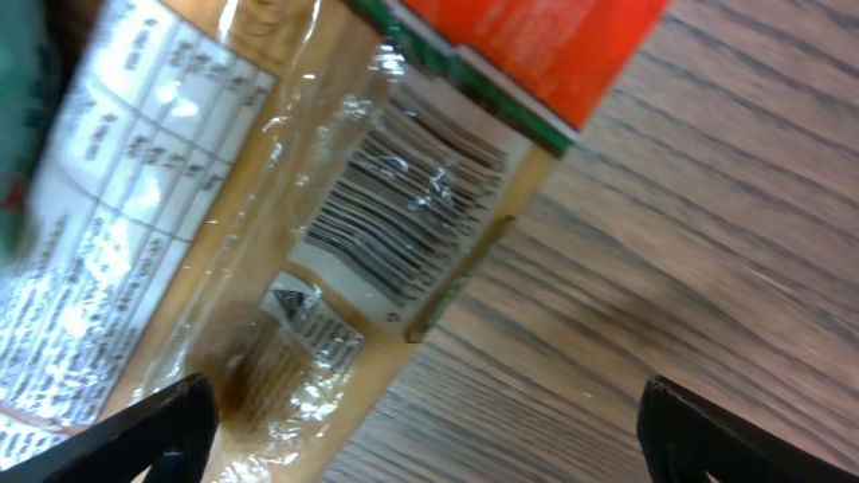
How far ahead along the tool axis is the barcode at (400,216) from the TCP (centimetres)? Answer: 1.8 centimetres.
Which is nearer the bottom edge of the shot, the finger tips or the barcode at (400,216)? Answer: The finger tips.
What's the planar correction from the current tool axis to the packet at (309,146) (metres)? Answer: Left by 0.025 metres / up by 0.050 metres.
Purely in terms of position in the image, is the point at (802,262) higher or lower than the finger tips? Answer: Higher.
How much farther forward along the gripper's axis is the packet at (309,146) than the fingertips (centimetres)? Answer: 2.1 centimetres.
